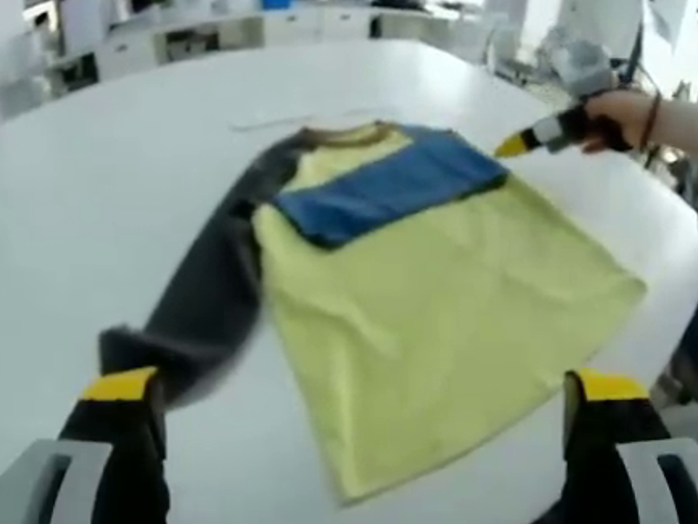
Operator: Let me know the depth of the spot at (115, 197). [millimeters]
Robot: The spot at (115, 197) sits about 357mm away.
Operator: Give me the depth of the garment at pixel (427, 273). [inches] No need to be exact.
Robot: I'd estimate 12in.
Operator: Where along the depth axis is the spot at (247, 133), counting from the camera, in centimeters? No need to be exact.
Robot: Approximately 47cm.
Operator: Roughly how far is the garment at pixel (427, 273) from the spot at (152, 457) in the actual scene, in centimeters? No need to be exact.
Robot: I get 26cm.
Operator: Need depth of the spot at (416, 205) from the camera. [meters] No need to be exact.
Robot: About 0.35m.
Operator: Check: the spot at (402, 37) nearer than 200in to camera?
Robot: Yes
